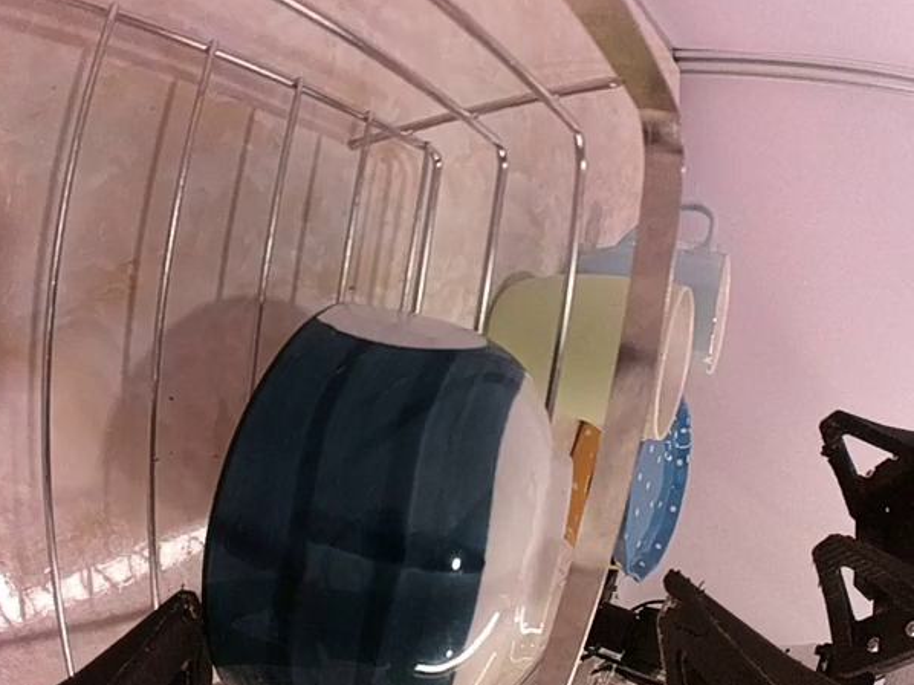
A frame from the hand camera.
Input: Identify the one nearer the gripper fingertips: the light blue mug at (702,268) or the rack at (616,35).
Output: the rack
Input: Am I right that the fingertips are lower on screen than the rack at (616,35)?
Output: yes
